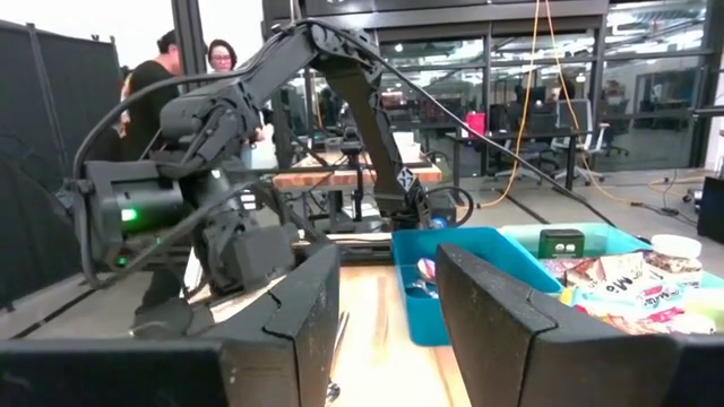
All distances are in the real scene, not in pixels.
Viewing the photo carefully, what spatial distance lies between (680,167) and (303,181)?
499.0cm

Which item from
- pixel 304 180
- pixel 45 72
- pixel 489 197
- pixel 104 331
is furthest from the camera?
pixel 489 197

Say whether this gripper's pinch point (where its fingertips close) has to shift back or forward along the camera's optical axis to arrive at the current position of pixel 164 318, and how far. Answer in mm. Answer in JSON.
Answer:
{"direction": "forward", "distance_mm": 167}

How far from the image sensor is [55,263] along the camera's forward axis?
259.4cm

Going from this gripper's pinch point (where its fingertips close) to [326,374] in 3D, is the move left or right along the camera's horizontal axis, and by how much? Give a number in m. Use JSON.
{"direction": "left", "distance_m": 0.018}

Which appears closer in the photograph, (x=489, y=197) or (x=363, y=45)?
(x=363, y=45)

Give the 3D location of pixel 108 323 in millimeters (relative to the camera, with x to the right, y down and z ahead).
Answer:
(-1452, 714, 2102)

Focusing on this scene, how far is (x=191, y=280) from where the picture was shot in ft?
2.026

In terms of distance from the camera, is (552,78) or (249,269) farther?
(552,78)

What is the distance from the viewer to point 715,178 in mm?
2709

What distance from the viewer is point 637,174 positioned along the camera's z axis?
14.237ft

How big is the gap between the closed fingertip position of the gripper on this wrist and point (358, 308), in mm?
455

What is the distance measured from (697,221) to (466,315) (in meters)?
3.945

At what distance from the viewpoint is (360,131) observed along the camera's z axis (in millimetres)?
577

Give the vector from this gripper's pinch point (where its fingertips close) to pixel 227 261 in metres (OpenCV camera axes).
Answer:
(-0.119, 0.032, 0.193)

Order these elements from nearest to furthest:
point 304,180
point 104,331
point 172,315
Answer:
1. point 172,315
2. point 304,180
3. point 104,331

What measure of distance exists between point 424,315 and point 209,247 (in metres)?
0.253

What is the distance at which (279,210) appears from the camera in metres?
0.669

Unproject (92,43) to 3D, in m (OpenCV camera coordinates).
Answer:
(-2.156, -1.262, 2.933)

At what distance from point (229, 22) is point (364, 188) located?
2.831m

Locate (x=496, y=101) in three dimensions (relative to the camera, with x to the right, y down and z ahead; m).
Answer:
(1.567, -1.141, 4.225)

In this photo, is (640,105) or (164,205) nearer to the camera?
(164,205)

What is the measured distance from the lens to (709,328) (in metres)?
0.275

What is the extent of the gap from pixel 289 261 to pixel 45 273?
3096 millimetres

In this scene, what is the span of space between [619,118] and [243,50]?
4299mm

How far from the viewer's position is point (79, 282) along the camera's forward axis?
2657mm

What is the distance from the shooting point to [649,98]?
4.256m
